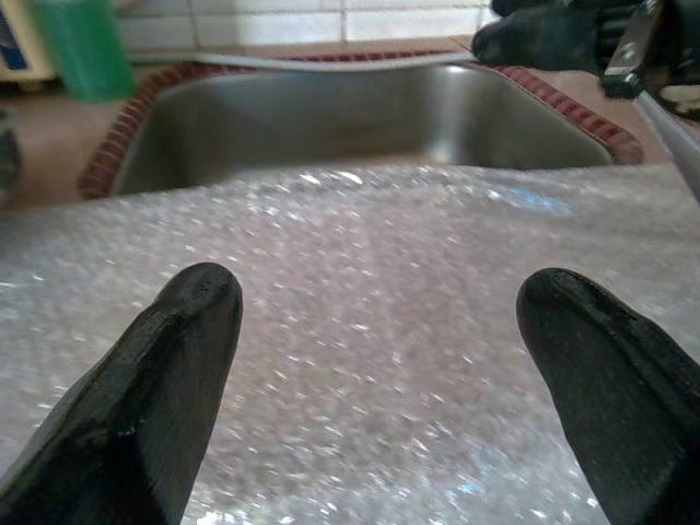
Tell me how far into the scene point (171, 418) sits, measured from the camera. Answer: About 2.6 inches
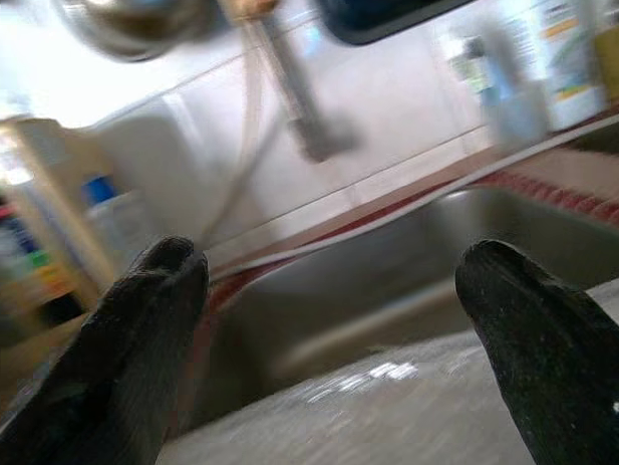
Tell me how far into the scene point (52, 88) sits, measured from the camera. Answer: About 22.3 inches
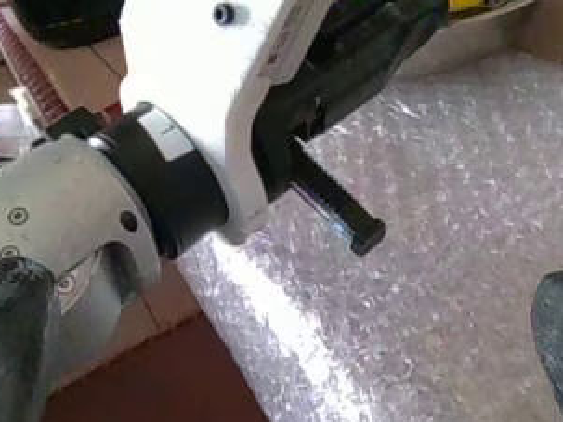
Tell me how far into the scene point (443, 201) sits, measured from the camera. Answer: About 11.3 inches
